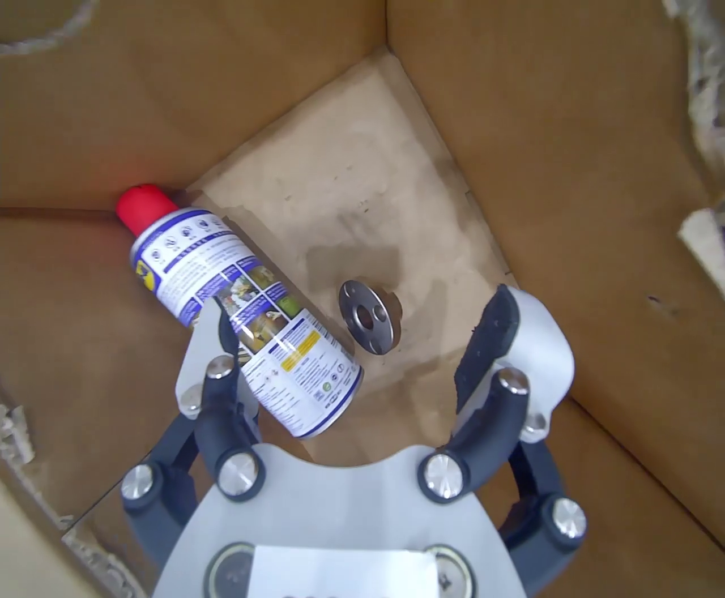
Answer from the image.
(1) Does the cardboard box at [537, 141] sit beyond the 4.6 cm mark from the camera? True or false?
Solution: true
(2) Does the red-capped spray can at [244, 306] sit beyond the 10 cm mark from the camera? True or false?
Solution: true
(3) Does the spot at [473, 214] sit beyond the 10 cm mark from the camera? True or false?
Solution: true
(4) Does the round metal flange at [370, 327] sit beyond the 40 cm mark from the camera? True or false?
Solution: false
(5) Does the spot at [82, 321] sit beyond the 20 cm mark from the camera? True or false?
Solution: false
